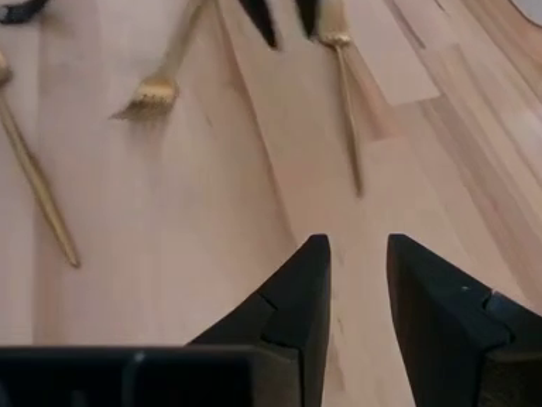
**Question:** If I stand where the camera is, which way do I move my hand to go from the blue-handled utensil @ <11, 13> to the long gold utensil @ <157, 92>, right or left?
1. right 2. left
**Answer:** 1

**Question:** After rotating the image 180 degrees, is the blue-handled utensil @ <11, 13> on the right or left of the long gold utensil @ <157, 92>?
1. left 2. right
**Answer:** 2

